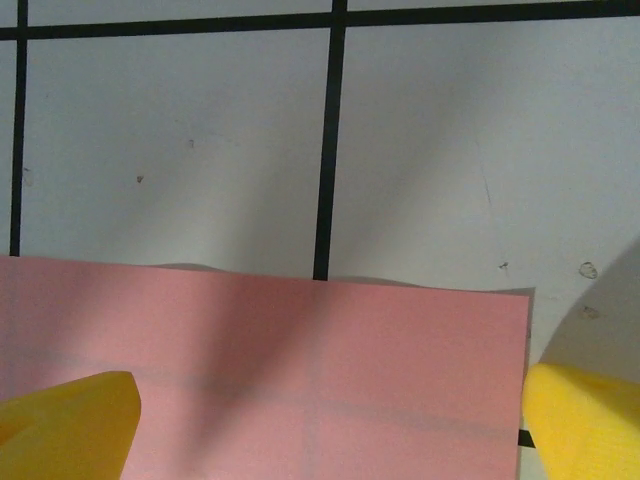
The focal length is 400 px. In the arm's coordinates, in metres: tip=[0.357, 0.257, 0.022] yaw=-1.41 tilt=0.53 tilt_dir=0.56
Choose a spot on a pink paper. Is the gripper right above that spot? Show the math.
Pink paper: pixel (270, 377)
Spot straight below the gripper: (336, 376)
Gap right in the image ≈ -0.018 m
Gap up in the image ≈ -0.001 m
Image right, in the arm's axes = (cos(yaw), sin(yaw)) = (cos(-1.41), sin(-1.41)) = (0.160, -0.987)
Image up, in the arm's axes = (-sin(yaw), cos(yaw)) = (0.987, 0.160)
Move = gap right × image right + gap up × image up = -0.018 × (0.160, -0.987) + (-0.001) × (0.987, 0.160) = (-0.004, 0.018) m
New position = tip + move = (0.357, 0.257) + (-0.004, 0.018) = (0.353, 0.275) m
Length of the move = √((-0.004)² + 0.018²) = 0.018 m
Lined up (within 0.02 m)? 0.018 < 0.02, so yes
